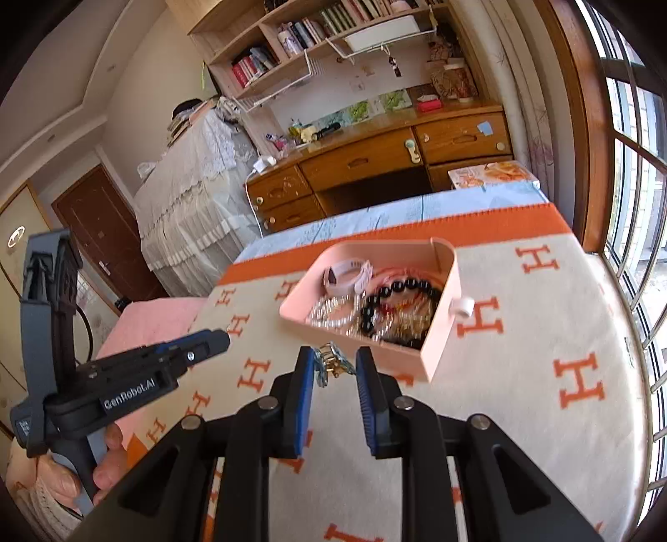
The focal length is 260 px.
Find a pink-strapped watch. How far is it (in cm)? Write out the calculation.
Location: (355, 284)
Opposite edges: (323, 280), (372, 274)
Size in the image = sqrt((372 - 323)^2 + (280 - 274)^2) = 49 px
True size: about 6.0 cm
Depth = focal length * true size / size in the image = 260 * 6.0 / 49 = 31.8 cm
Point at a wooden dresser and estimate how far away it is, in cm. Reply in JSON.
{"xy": [359, 166], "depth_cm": 91.3}
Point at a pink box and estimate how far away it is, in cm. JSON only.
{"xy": [434, 254], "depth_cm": 26.4}
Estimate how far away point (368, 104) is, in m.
1.132
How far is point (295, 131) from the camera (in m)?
1.284
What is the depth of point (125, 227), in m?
2.407
